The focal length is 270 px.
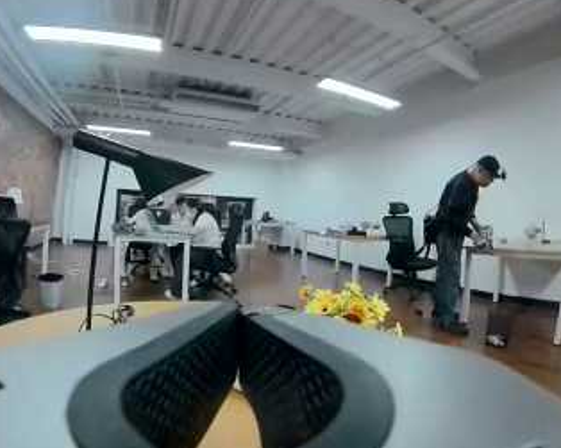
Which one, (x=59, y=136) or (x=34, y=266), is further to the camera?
(x=59, y=136)

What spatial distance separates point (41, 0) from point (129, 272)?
3.86 metres

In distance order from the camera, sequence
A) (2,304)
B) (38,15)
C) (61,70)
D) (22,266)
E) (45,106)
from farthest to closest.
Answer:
(45,106)
(61,70)
(38,15)
(22,266)
(2,304)

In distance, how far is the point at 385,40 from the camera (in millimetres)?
2751

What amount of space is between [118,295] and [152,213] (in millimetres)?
1052

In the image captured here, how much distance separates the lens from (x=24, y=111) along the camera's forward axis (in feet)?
9.55

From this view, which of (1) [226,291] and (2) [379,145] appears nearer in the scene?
(1) [226,291]

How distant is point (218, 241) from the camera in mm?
3228

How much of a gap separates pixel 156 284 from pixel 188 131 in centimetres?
332.8

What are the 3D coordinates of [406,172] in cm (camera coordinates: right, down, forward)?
(208.8, -79.1, 431.0)

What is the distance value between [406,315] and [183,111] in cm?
447.6

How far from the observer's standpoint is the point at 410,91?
4.02 m

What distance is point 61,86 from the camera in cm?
335.9

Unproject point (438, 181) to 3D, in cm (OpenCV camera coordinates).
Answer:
(236.7, -56.1, 383.0)

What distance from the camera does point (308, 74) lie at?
3.67 meters

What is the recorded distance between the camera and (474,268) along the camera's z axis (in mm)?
3457

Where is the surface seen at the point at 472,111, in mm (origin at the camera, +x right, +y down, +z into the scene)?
(2701, -1410, 3221)

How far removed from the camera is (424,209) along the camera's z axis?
160.49 inches

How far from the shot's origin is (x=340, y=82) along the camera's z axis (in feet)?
8.92

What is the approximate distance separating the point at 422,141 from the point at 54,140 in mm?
7323

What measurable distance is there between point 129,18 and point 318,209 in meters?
5.18

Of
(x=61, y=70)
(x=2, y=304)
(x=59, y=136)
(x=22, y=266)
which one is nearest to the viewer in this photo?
(x=2, y=304)

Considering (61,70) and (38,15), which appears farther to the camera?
(61,70)
